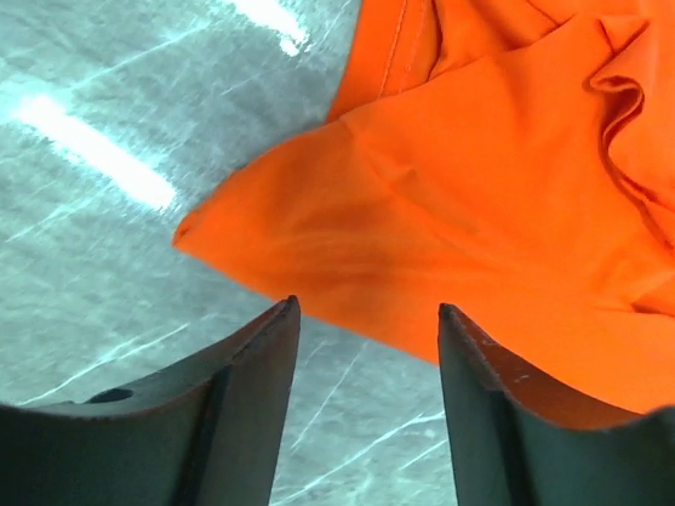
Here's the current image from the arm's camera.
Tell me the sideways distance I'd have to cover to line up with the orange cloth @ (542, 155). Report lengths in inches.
right: 3.2

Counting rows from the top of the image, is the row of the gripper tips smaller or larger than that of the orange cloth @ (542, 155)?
larger

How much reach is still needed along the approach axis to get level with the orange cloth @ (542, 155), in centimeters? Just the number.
10.3

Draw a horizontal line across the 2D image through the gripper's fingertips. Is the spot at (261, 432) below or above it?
below

